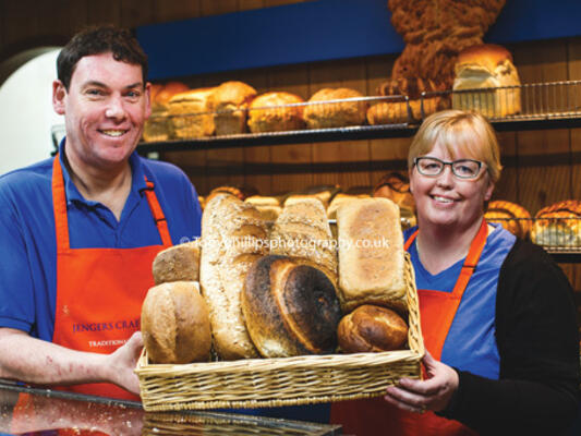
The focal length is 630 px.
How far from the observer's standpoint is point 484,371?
5.04 ft

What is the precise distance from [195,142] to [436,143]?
1982mm

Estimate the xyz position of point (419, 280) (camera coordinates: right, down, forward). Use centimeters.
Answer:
(35, 17, 170)

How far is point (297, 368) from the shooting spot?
1.09 meters

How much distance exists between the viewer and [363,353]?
1.11m

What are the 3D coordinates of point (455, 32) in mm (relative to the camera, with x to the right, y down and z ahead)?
(790, -892, 3033)

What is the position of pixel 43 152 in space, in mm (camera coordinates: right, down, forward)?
(-3027, -807, 7742)

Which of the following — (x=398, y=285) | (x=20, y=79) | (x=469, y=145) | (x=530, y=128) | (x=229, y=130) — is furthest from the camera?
(x=20, y=79)

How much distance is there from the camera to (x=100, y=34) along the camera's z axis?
1597mm

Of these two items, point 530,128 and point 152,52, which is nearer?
point 530,128

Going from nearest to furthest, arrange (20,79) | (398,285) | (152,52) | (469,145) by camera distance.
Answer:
(398,285) → (469,145) → (152,52) → (20,79)

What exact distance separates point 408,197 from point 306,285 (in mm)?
1940

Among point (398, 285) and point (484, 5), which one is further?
point (484, 5)

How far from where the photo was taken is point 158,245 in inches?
69.7

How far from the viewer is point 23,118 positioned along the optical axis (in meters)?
7.74

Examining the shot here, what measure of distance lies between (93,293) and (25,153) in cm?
675

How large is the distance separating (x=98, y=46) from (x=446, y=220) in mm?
978

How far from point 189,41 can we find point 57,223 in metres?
2.60

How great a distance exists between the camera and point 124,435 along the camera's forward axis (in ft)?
3.41

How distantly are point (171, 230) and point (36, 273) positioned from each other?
0.40 meters

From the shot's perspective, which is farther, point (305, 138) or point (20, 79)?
point (20, 79)

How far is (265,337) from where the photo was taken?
117 cm

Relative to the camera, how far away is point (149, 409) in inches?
44.0
